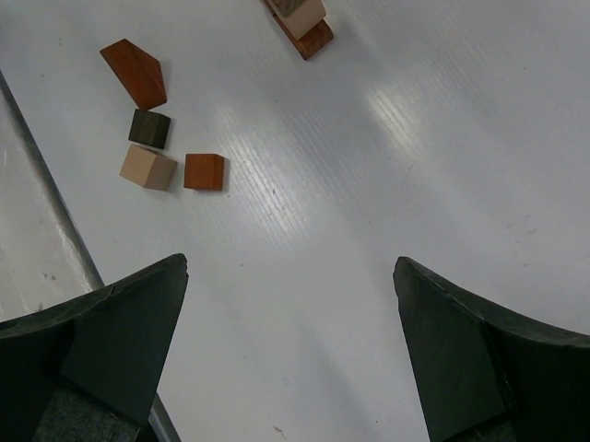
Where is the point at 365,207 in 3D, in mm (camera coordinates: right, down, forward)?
(48, -9, 278)

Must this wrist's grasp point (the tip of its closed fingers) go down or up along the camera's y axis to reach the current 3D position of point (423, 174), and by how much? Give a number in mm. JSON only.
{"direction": "up", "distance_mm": 51}

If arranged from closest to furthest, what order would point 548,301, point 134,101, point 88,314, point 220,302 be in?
1. point 88,314
2. point 548,301
3. point 220,302
4. point 134,101

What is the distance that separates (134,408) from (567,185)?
10.78 inches

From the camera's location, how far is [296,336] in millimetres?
291

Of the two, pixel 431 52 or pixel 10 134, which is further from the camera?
pixel 10 134

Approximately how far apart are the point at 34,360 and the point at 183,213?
0.267 meters

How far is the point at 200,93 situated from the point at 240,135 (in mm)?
57

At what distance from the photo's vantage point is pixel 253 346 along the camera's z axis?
30.2 cm

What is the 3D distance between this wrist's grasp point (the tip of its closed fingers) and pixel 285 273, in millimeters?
148

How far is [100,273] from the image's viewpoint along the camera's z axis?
0.351 m

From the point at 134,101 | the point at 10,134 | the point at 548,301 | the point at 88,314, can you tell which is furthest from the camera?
the point at 10,134

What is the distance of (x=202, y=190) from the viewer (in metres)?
0.319

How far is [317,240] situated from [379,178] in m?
0.068

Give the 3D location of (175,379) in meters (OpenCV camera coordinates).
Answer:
(-0.114, 0.144, 0.323)

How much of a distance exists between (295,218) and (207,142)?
106 mm

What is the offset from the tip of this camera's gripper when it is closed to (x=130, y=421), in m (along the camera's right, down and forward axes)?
(-0.044, 0.039, -0.047)

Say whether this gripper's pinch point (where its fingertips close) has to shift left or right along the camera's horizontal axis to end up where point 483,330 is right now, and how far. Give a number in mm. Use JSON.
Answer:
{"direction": "right", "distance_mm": 44}

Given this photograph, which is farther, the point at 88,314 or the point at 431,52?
the point at 431,52

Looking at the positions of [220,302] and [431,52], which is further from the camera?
[220,302]

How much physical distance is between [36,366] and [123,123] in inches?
13.00

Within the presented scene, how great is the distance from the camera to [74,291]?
35.5cm

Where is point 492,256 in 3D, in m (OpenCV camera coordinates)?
(0.132, 0.026, 0.251)

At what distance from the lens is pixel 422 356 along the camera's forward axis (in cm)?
11.4

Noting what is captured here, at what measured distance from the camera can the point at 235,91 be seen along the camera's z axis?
0.313 m

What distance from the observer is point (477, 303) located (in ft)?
0.309

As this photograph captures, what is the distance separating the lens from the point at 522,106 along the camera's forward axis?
248 millimetres
